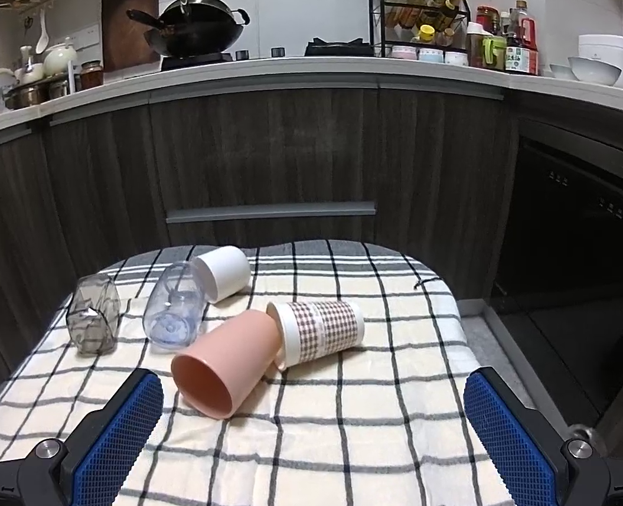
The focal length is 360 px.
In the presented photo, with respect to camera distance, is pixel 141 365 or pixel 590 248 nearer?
pixel 141 365

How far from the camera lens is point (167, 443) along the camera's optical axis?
0.279m

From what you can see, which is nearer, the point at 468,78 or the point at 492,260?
the point at 468,78

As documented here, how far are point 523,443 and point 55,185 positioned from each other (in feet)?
3.977

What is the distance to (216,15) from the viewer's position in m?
0.886

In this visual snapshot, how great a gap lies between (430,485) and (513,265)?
86.9cm

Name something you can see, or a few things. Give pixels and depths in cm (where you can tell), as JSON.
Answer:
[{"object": "pink cup", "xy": [224, 364], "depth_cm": 29.5}, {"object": "clear plastic cup", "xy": [175, 313]}, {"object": "white cup", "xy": [222, 273], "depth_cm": 46.4}, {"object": "plaid paper cup", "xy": [320, 330], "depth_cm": 35.7}, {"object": "smoky square glass", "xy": [91, 313]}]

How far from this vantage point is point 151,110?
83.6cm

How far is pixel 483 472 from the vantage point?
24.0 cm

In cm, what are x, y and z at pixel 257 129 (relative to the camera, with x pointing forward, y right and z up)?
(87.7, -13.7, 31.4)

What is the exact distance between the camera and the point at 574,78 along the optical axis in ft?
2.262

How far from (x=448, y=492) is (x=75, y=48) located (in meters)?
1.826

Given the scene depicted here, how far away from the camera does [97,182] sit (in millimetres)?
911

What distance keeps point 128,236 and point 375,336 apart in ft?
2.839

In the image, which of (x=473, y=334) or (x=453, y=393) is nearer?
(x=453, y=393)

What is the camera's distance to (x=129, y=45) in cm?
118.6

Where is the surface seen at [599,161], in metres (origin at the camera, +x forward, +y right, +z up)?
(0.543, 0.576, 0.191)

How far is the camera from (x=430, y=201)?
0.974m
